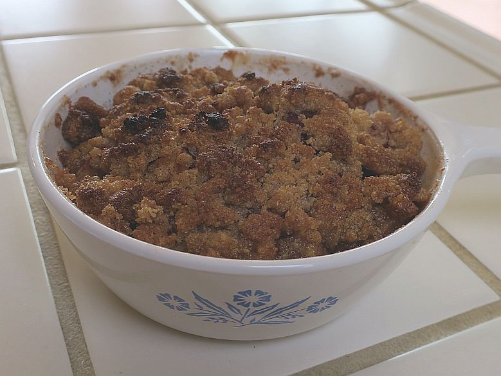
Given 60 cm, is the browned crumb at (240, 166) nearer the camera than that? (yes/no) yes
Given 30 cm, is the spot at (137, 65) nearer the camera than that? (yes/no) no
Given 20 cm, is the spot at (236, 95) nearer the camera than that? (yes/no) no
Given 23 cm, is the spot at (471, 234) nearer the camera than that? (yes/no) no
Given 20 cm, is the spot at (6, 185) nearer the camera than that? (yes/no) no
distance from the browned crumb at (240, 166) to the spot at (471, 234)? 5.2 in
